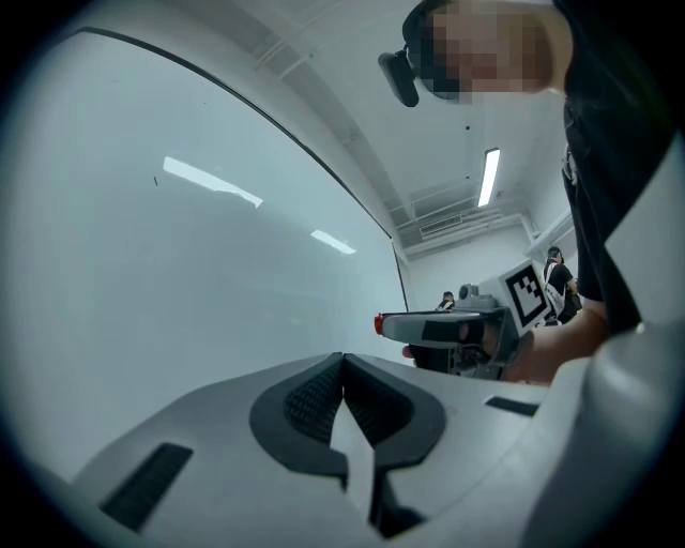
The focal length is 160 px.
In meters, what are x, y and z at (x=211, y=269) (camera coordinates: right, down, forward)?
(-0.122, -0.004, 0.126)

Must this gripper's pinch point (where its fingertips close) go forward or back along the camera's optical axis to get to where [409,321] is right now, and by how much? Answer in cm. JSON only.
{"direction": "forward", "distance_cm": 4.8}

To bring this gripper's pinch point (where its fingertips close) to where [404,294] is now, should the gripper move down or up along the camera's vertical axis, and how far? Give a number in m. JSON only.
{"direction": "down", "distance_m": 0.044}

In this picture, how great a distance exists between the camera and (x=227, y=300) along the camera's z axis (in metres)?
0.133

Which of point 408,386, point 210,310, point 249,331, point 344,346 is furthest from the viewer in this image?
point 344,346

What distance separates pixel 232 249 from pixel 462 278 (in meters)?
4.397

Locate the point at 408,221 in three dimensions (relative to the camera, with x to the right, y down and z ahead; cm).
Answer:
(164.6, -132.7, 376.8)

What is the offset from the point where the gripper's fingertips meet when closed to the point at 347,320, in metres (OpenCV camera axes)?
(0.001, 0.033, 0.182)

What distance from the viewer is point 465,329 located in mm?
141

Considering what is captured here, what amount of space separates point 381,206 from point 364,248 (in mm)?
2909

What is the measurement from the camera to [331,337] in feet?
0.790

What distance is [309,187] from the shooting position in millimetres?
303

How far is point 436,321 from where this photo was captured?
0.483 ft

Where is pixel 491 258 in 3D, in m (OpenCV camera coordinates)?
(3.619, -0.376, 3.085)

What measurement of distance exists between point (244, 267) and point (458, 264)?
14.719ft

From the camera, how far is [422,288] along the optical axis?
379.7cm

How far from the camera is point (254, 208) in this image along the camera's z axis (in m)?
0.183

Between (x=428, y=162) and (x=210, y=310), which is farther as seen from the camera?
(x=428, y=162)

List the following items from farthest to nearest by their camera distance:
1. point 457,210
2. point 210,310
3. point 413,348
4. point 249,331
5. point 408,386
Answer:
point 457,210 → point 413,348 → point 249,331 → point 210,310 → point 408,386

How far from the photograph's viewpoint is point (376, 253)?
535 mm

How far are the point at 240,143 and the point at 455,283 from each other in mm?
4351

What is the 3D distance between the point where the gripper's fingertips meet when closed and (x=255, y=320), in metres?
0.106

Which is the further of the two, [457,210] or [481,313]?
[457,210]

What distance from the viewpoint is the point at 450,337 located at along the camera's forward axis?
0.464 ft

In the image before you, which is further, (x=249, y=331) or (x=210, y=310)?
(x=249, y=331)

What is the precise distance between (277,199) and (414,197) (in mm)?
3534

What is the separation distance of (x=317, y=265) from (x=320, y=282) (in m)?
0.027
